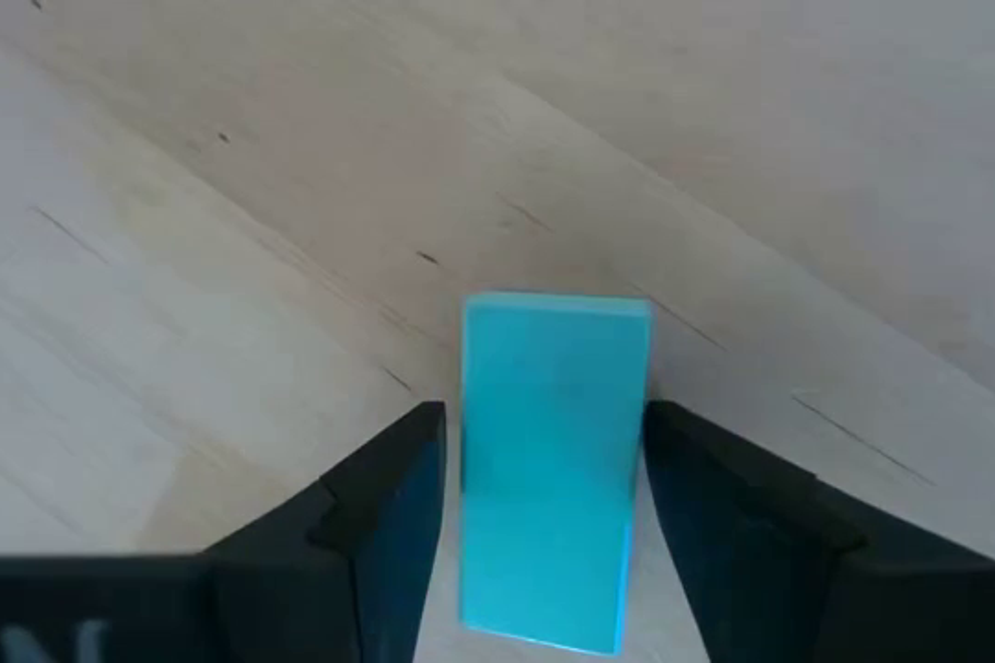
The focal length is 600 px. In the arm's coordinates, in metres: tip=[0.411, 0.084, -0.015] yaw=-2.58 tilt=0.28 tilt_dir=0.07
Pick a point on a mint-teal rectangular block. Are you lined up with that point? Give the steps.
Mint-teal rectangular block: pixel (548, 452)
Where the gripper would land: (548, 429)
Gap right in the picture ~ 0.002 m
Gap up in the picture ~ 0.001 m
Picture right, in the arm's axes = (cos(yaw), sin(yaw)) = (cos(-2.58), sin(-2.58)) = (-0.846, -0.533)
Picture up, in the arm's axes = (-sin(yaw), cos(yaw)) = (0.533, -0.846)
Move = gap right * picture right + gap up * picture up = 0.002 * (-0.846, -0.533) + 0.001 * (0.533, -0.846) = (-0.001, -0.002) m
Target = tip + move = (0.411, 0.084) + (-0.001, -0.002) = (0.410, 0.082) m
Distance to move = sqrt((-0.001)**2 + (-0.002)**2) = 0.002 m
Lined up (within 0.02 m)? 0.002 < 0.02, so yes
